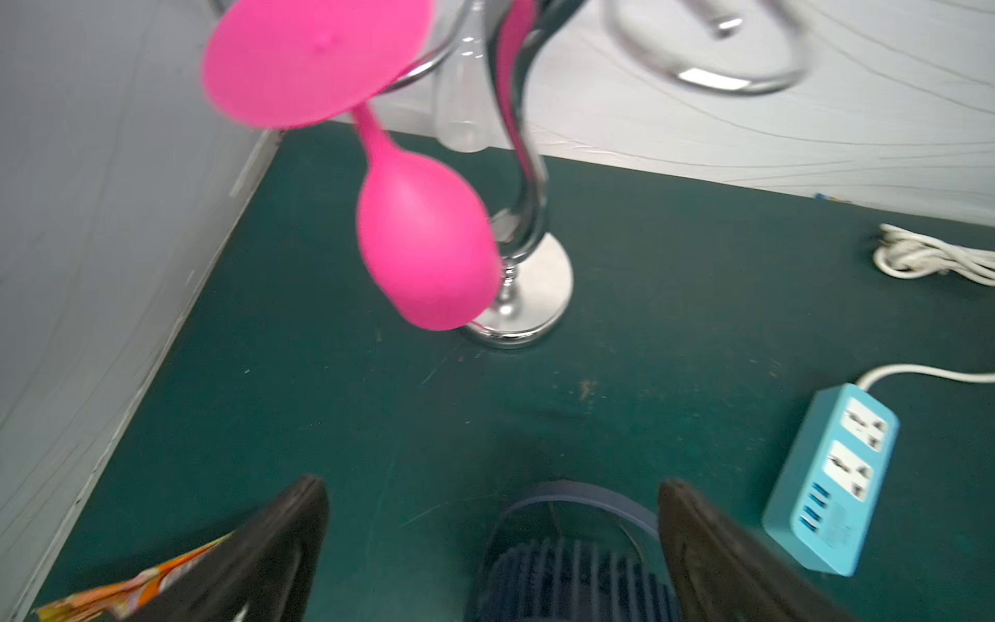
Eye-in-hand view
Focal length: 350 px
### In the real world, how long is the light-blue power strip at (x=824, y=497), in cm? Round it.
16 centimetres.

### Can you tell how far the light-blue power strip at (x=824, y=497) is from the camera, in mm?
About 289 millimetres from the camera.

